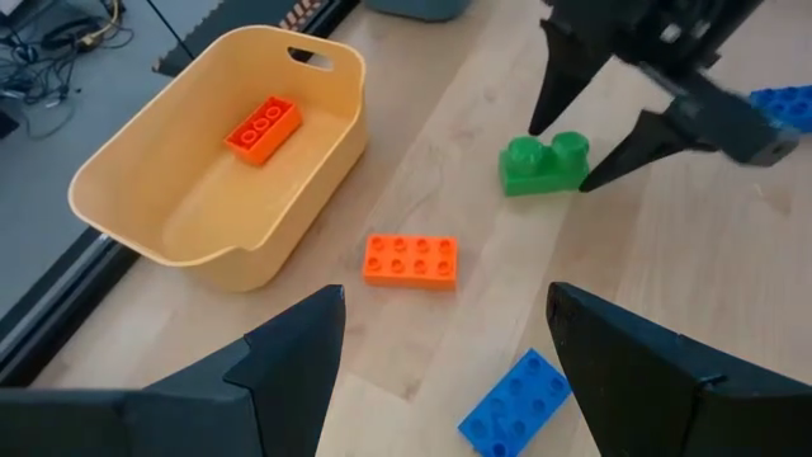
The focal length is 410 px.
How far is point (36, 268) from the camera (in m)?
1.37
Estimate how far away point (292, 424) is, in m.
0.07
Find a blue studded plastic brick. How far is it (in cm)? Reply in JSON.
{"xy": [509, 417], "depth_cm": 22.7}
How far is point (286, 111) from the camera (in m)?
0.38
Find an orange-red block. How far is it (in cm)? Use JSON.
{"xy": [410, 260], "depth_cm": 28.3}
